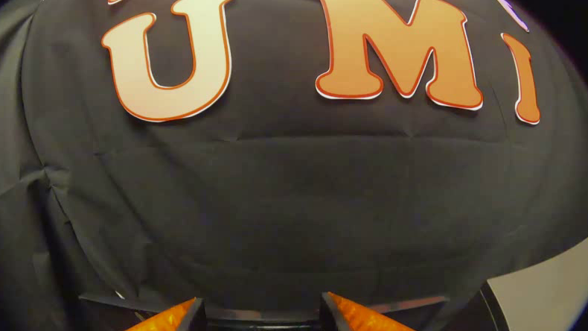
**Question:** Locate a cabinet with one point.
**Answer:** The camera can't see the cabinet from here.

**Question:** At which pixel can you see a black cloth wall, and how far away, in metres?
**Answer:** (260, 210), 0.489 metres

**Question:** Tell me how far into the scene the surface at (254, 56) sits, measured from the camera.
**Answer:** 0.377 metres

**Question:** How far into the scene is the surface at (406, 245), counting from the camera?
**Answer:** 0.497 metres

